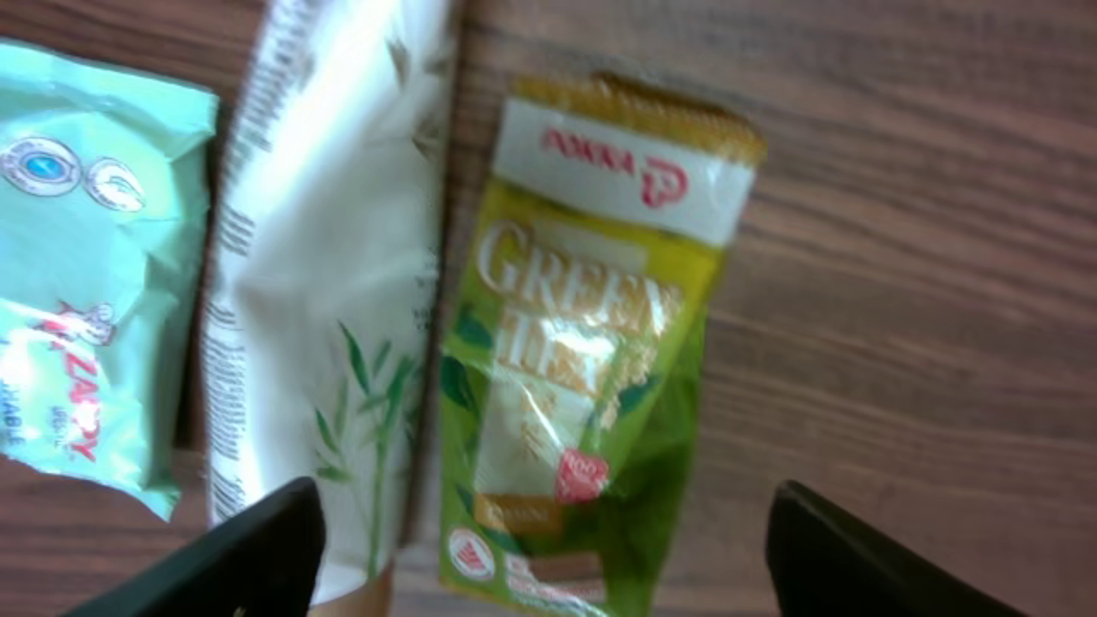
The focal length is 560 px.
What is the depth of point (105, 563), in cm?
19.7
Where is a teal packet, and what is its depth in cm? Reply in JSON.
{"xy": [105, 127], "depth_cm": 13.9}
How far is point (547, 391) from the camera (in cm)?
13.2
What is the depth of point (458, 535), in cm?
14.1
